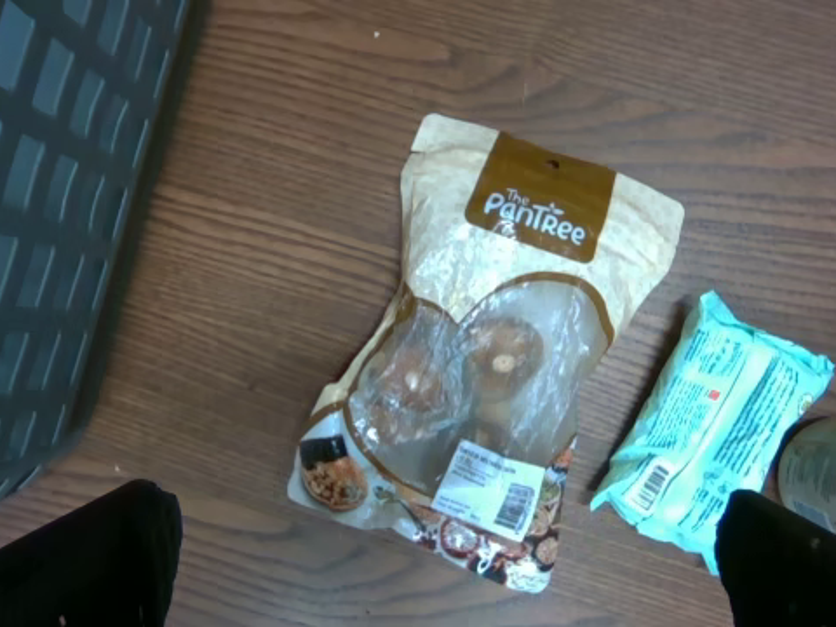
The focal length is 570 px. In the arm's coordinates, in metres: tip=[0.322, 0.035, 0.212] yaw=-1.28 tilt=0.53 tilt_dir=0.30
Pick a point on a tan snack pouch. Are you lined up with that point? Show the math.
Tan snack pouch: pixel (539, 235)
Going straight down, the gripper lands at: (441, 411)
Gap right in the image ≈ 0.048 m
Gap up in the image ≈ 0.089 m
Image right, in the arm's axes = (cos(yaw), sin(yaw)) = (cos(-1.28), sin(-1.28)) = (0.287, -0.958)
Image up, in the arm's axes = (-sin(yaw), cos(yaw)) = (0.958, 0.287)
Move = gap right × image right + gap up × image up = 0.048 × (0.287, -0.958) + 0.089 × (0.958, 0.287) = (0.099, -0.020) m
Goal = tip + move = (0.322, 0.035) + (0.099, -0.020) = (0.421, 0.015) m
Length of the move = √(0.099² + (-0.020)²) = 0.101 m
Lined up (within 0.02 m)? 0.101 ≥ 0.02, so no
